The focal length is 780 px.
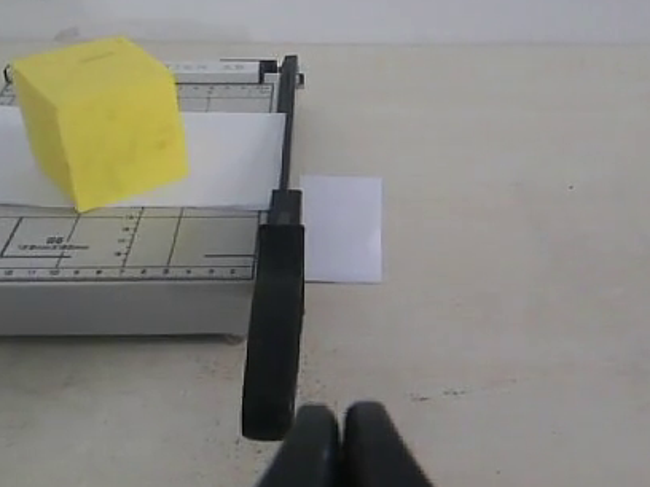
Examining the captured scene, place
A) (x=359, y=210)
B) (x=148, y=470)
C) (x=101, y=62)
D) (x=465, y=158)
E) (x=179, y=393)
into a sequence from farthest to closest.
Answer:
(x=465, y=158)
(x=359, y=210)
(x=101, y=62)
(x=179, y=393)
(x=148, y=470)

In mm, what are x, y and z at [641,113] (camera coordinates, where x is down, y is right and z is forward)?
(-92, 225, 557)

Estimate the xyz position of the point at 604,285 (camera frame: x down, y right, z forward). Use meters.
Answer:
(0.022, 0.146, 0.408)

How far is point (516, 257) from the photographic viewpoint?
42.9 centimetres

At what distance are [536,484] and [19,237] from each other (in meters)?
0.262

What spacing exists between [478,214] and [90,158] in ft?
0.719

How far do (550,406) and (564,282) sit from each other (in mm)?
88

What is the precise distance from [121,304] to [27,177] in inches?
4.35

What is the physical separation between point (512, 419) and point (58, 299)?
0.689 ft

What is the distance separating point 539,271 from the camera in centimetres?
41.8

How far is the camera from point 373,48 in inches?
26.03

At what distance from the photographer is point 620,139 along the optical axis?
0.528 meters

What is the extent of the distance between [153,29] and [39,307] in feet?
1.232

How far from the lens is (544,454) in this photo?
0.324 m

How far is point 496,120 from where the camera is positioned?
0.553 m

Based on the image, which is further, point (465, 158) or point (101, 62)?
point (465, 158)

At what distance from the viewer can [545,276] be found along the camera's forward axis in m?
0.415

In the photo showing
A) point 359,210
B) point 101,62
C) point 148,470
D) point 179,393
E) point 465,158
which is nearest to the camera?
point 148,470

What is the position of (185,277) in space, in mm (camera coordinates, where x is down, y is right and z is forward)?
(16, -64, 360)

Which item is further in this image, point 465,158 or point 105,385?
point 465,158

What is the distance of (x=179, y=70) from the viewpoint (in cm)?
51.5

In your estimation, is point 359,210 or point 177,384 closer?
point 177,384

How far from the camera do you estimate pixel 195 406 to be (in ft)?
1.142
